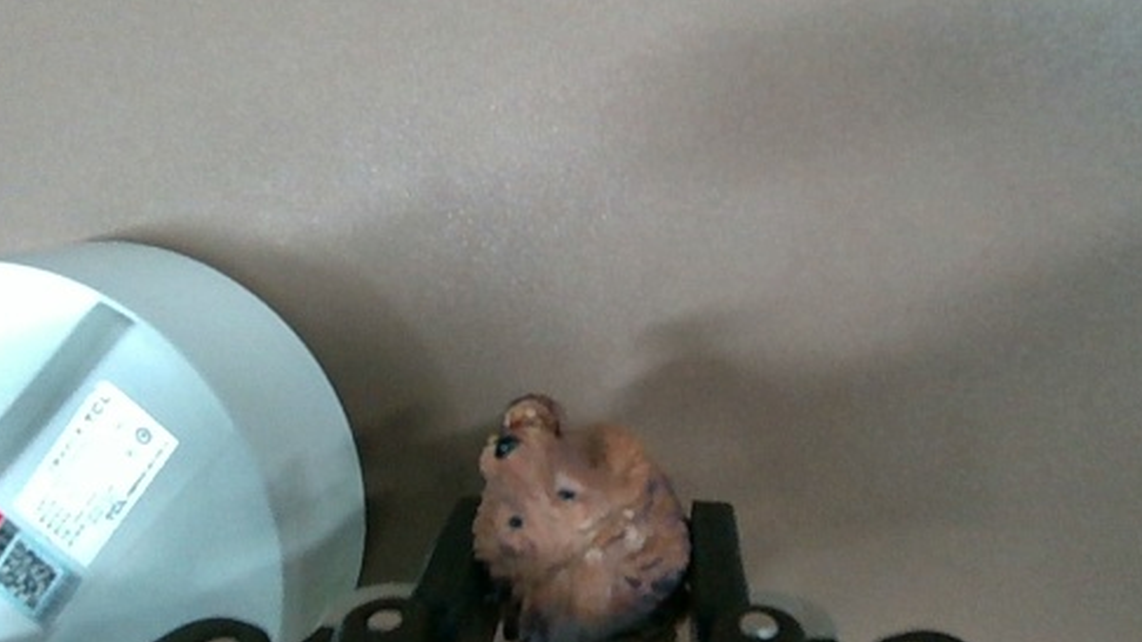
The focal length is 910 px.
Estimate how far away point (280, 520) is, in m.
0.169
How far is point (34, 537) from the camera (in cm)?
18.3
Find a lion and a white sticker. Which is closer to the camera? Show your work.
Lion: pixel (579, 579), depth ≈ 12.6 cm
White sticker: pixel (69, 485), depth ≈ 18.2 cm
Depths: 12.6 < 18.2
Closer to the camera: lion
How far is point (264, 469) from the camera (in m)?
0.169
